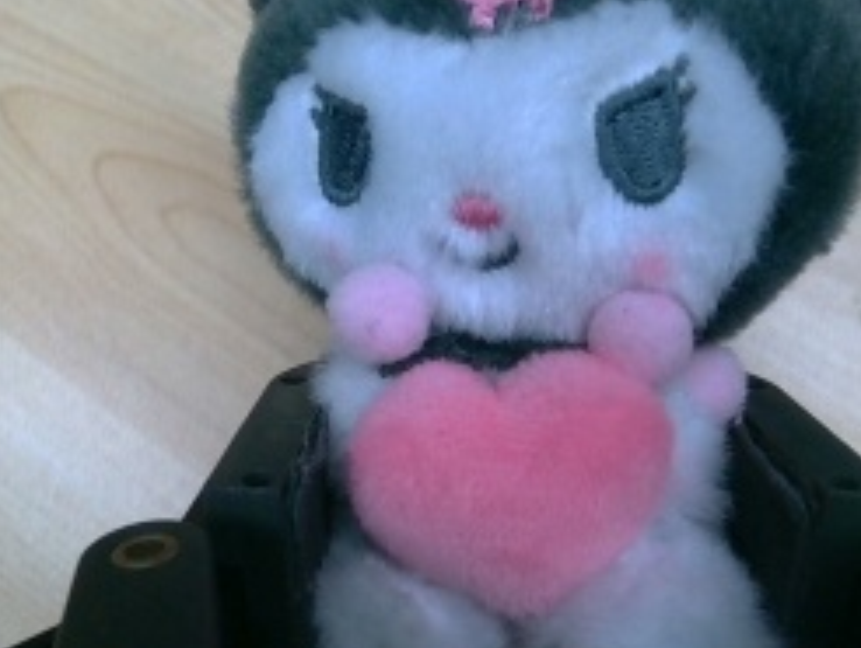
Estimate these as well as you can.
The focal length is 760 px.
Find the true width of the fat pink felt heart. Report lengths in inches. I'd estimate 1.0 in.
